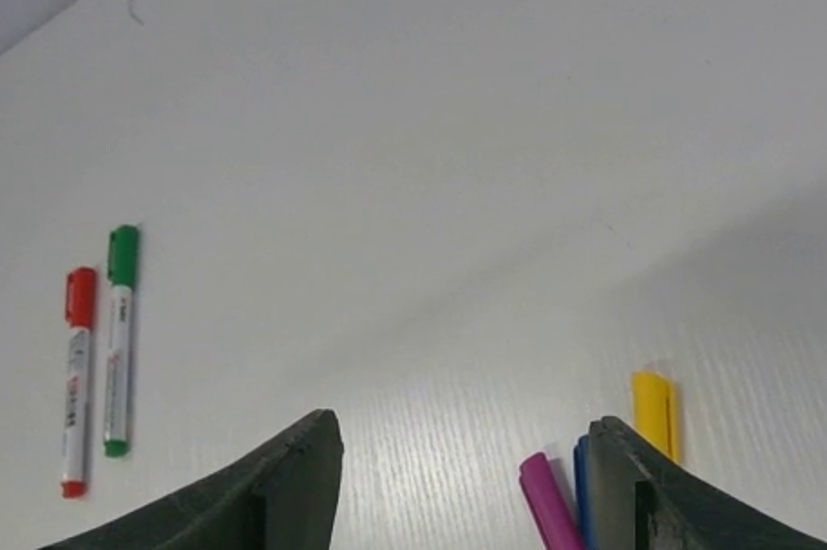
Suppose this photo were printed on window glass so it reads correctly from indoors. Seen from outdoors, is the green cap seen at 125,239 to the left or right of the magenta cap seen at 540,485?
Right.
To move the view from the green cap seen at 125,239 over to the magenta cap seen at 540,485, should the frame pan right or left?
Right.
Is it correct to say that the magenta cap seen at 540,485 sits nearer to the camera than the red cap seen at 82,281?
Yes.
